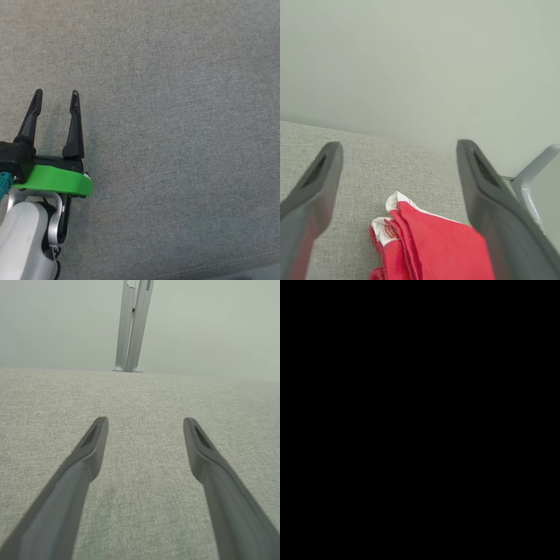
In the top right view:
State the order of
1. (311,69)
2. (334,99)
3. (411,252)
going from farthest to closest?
(334,99) > (311,69) > (411,252)

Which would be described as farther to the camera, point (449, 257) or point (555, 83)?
point (555, 83)

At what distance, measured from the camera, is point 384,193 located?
279mm

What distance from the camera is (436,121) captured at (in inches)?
27.55

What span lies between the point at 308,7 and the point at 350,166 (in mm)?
307

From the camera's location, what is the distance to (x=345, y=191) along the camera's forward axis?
25.9 centimetres

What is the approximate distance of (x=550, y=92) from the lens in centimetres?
71.3

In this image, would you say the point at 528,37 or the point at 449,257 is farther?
the point at 528,37

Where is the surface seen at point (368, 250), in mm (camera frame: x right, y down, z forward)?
(-41, 89, 230)

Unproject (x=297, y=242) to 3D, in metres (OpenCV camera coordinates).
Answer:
(-0.030, 0.025, 0.069)

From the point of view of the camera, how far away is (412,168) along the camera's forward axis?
1.083 feet

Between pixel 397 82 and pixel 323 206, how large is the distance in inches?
20.62

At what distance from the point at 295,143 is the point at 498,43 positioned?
455 mm

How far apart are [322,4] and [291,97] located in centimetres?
20.4

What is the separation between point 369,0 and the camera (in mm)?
454

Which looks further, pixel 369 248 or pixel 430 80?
pixel 430 80

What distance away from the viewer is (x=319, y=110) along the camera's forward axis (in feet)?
1.954

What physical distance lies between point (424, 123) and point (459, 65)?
6.66 inches

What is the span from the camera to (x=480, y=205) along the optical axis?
86 mm

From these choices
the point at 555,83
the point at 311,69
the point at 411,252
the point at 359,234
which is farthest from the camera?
the point at 555,83

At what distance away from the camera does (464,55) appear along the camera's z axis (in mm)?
580

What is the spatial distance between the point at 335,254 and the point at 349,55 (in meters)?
0.395

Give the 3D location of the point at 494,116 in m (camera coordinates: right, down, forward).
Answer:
(0.185, -0.059, 0.734)
